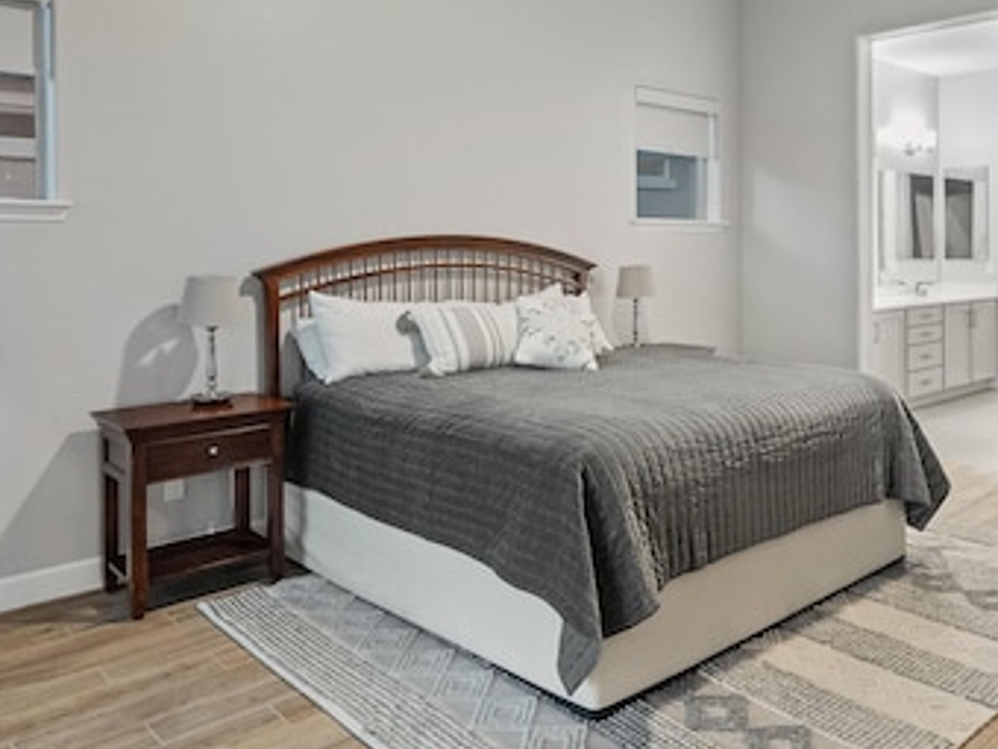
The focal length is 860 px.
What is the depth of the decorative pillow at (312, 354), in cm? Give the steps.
Opposite edges: (303, 317), (325, 383)
Real span ≈ 28.2 cm
Span in the image = √((325 - 303)² + (383 - 317)²) = 70 px
Distance from the camera = focal length · real span / span in the image = 860 · 28.2 / 70 = 346.5 cm
